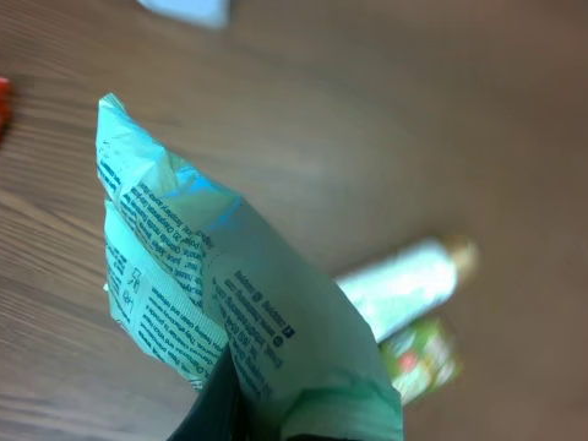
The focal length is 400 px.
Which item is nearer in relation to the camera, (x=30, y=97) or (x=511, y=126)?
(x=30, y=97)

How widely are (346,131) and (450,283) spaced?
0.167 m

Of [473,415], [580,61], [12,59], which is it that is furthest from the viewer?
[580,61]

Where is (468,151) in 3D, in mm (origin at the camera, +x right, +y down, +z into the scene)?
(170, -68, 401)

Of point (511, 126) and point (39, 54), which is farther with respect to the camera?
point (511, 126)

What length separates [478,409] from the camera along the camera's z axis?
393 mm

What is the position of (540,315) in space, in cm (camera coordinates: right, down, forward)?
(24.0, 9.3, 40.4)

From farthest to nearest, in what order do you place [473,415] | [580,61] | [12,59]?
[580,61] > [473,415] > [12,59]

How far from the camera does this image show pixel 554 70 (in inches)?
16.33

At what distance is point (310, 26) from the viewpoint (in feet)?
1.270

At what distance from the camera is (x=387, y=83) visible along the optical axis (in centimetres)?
39.4

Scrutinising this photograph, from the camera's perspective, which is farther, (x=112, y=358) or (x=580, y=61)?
(x=580, y=61)

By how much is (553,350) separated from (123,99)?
0.481m

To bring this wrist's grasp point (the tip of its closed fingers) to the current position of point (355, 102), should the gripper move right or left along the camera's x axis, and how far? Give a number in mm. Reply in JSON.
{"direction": "right", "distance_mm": 66}

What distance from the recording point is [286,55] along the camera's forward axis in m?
0.383

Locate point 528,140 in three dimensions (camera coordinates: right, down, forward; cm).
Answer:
(23.2, -8.0, 40.9)

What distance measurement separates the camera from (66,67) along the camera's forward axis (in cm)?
35.7

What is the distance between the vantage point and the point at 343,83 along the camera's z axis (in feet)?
1.276

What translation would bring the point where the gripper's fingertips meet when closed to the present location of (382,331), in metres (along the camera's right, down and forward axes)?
(0.078, 0.055, 0.233)

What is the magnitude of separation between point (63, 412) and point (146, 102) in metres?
0.297

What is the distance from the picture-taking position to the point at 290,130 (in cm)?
38.1

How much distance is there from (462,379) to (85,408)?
35.6 centimetres

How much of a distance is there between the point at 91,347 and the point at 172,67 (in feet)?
0.892

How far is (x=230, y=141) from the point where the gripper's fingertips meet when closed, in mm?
305

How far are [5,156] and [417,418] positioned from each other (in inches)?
18.07

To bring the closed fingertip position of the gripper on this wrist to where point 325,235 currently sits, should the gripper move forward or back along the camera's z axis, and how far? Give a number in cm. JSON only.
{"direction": "forward", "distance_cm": 28.7}

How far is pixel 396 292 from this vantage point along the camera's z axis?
0.335m
